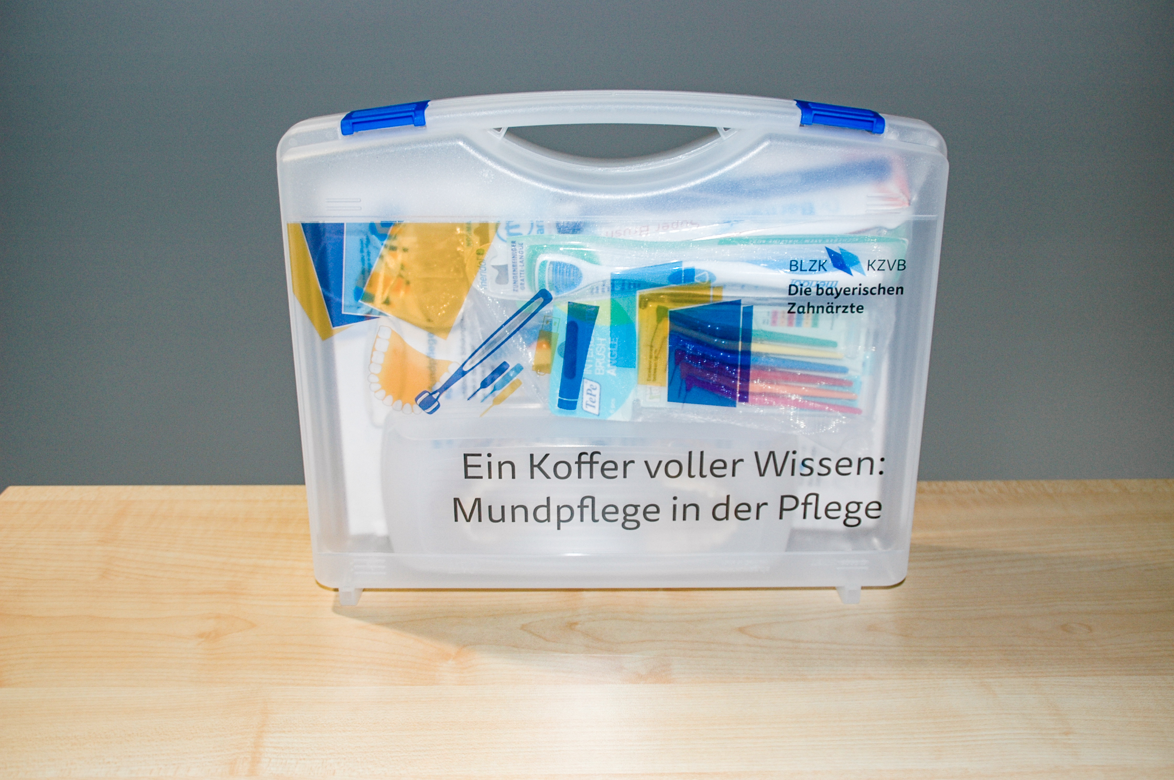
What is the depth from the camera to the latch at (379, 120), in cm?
65.1
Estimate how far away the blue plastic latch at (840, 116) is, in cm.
65.1
